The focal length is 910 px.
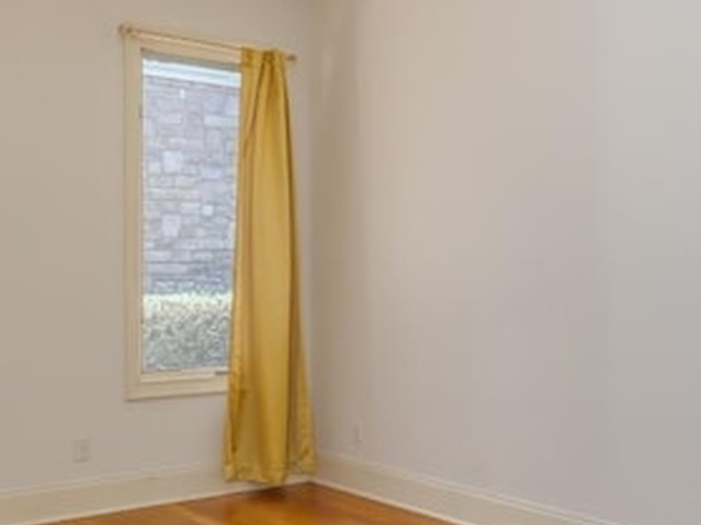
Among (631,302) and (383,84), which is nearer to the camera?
(631,302)

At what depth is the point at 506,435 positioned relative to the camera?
163 inches

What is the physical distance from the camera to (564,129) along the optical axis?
3932 millimetres

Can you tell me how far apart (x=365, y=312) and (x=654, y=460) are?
186cm

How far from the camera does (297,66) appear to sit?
212 inches

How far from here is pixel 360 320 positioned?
16.4 feet

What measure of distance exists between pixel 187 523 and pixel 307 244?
1.81 metres

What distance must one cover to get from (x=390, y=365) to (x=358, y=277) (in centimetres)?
55

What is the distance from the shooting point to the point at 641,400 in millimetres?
3583

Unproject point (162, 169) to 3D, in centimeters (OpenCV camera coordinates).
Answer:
(-102, -50, 485)

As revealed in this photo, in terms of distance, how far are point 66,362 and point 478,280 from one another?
6.72ft

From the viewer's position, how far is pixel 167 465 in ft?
15.5

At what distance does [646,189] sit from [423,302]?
1369 millimetres

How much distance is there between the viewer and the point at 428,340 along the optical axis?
457cm

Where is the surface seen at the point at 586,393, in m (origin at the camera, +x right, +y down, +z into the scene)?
(0.97, 0.54, 3.79)

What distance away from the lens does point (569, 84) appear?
12.9 feet

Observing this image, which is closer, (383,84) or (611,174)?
(611,174)

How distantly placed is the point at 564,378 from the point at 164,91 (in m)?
2.58

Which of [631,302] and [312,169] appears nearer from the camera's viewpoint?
[631,302]

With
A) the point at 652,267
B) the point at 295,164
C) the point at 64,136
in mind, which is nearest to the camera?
the point at 652,267

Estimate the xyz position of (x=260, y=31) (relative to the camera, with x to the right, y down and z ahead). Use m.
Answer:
(-0.52, -1.32, 5.20)

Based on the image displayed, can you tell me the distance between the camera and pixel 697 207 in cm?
343

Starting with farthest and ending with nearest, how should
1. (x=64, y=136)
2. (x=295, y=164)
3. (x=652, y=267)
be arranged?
(x=295, y=164) > (x=64, y=136) > (x=652, y=267)
